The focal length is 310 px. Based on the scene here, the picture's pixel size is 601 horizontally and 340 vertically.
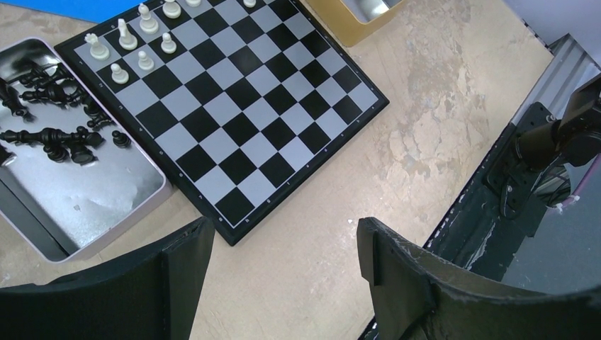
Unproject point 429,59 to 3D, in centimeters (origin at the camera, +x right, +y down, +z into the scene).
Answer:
(19.7, -18.1, 48.1)

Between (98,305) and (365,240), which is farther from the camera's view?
(365,240)

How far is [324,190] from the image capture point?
1.251 ft

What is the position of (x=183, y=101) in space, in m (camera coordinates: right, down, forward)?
(-0.137, -0.080, 0.341)

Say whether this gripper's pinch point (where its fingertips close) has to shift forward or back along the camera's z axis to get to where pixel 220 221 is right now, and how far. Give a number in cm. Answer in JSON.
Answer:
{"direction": "forward", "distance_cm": 17.6}

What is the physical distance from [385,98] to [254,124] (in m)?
0.188

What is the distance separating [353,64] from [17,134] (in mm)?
384

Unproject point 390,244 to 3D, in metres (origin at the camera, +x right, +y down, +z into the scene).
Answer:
(0.030, 0.025, 0.107)

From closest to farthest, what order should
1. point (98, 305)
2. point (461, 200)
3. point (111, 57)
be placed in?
point (98, 305), point (111, 57), point (461, 200)

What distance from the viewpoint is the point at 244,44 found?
0.377m

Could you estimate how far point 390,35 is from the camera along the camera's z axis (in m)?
0.469

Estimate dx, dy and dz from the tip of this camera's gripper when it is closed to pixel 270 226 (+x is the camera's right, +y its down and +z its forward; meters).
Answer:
(-0.032, 0.037, 0.205)

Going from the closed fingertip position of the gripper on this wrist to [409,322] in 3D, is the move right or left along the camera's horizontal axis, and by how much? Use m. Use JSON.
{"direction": "right", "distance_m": 0.038}

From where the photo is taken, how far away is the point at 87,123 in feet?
1.028

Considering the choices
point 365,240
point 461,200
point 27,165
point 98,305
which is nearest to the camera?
point 98,305

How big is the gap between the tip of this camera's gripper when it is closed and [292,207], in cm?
21.8

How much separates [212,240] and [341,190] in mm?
258

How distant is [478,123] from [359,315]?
1.131 ft

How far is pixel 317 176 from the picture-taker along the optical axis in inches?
15.07

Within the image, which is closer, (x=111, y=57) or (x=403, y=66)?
(x=111, y=57)

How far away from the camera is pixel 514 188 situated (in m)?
0.451

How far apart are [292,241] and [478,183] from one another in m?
0.292

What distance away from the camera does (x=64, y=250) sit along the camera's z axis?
0.949 ft

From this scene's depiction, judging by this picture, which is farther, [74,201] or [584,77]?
[584,77]

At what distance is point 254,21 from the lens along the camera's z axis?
0.389 m

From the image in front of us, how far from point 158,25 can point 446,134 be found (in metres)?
0.412

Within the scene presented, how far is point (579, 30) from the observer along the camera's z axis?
22.29 inches
